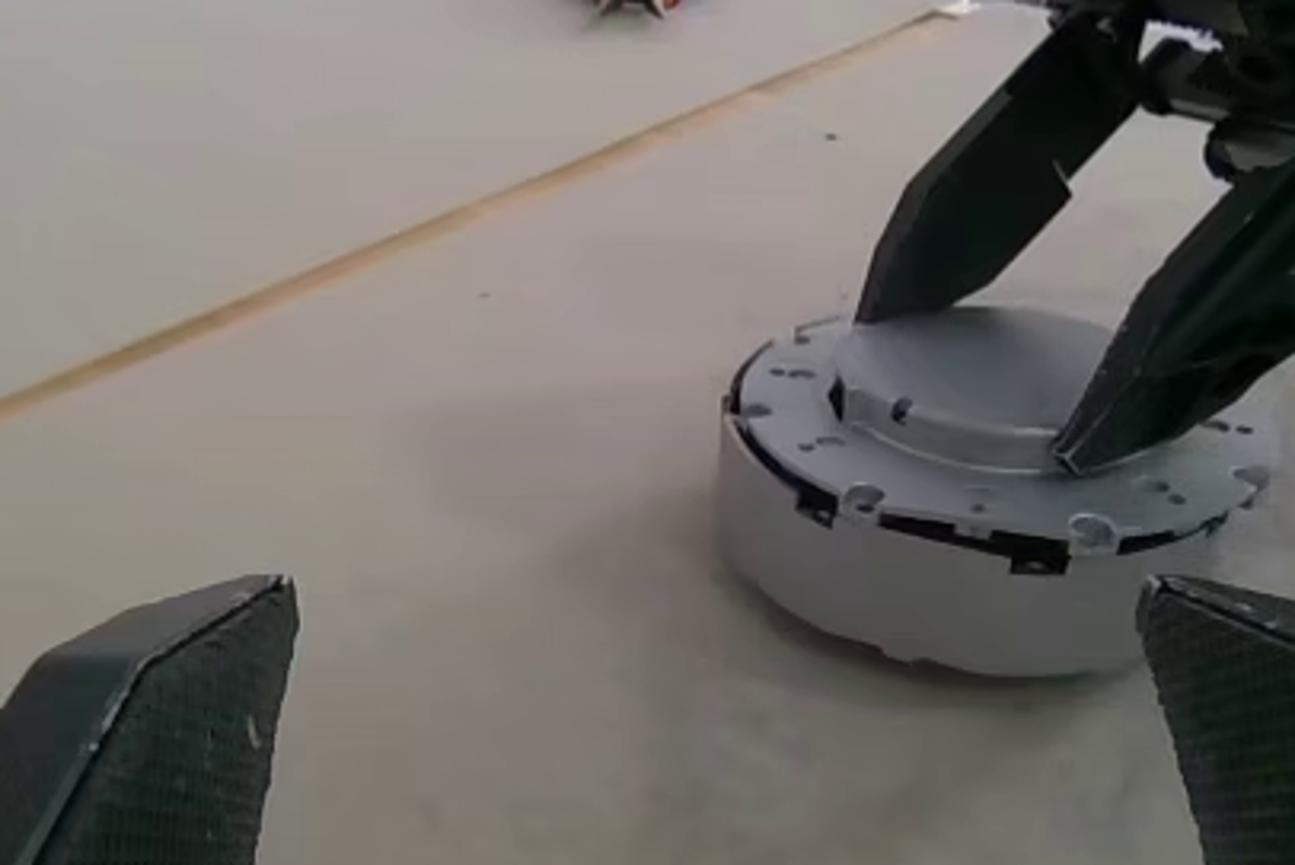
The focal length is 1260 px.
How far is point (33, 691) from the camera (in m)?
0.073
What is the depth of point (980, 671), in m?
0.211
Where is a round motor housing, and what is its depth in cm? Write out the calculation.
Location: (901, 505)
Opposite edges: (721, 444), (1218, 527)
Size in pixels = sqrt((1218 - 721)^2 + (527 - 444)^2) = 504 px
Physical size: about 8.4 cm
Distance from the camera = focal length * physical size / size in pixels = 1260 * 8.4 / 504 = 21.0 cm
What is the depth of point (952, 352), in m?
0.239
